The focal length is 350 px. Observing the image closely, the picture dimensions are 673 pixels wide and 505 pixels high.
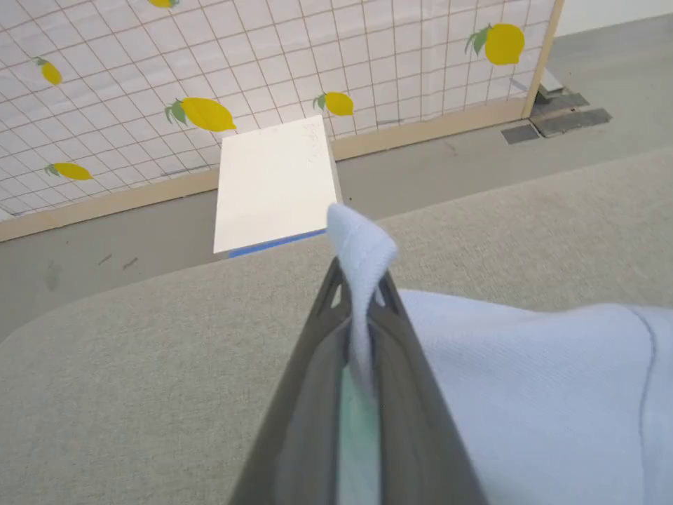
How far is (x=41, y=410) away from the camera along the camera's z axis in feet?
0.852

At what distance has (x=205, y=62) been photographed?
23.08 inches

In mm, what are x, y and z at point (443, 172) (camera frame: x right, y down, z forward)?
(244, -184, 766)

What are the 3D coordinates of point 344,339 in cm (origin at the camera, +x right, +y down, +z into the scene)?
(0.2, 2.0, 7.9)

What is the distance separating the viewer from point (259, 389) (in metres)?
0.230

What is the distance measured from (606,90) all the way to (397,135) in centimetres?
55.0

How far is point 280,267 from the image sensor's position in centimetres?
28.9

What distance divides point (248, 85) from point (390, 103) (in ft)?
0.950

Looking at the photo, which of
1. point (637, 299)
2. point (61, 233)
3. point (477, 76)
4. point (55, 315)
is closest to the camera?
point (637, 299)

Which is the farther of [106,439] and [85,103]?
[85,103]

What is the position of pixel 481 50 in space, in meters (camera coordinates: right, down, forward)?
(0.280, -0.392, 0.633)

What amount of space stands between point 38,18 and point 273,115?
38.9 centimetres

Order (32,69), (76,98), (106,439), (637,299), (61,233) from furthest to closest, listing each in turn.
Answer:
(61,233), (76,98), (32,69), (106,439), (637,299)

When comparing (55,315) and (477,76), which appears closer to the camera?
(55,315)

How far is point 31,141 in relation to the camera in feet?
2.170

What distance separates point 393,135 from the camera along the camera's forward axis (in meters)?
0.783

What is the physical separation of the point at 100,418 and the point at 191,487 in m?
0.092

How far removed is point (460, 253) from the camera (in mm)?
258

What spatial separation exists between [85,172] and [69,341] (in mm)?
616

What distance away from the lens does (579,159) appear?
71.2 centimetres

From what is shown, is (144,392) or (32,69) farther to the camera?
(32,69)

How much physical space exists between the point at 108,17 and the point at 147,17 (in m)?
0.057

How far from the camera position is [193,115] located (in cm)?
67.0
